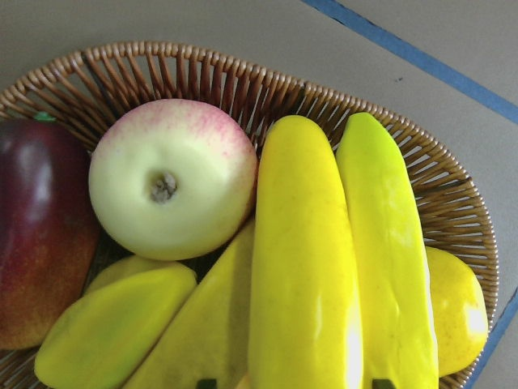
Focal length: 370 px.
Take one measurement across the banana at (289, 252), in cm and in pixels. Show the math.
True span ≈ 3.9 cm
Edges: (253, 252), (353, 252)
Apparent span = 353 - 253 = 100 px
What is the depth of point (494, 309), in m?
0.22
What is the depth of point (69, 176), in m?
0.17
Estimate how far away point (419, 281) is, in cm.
14.5
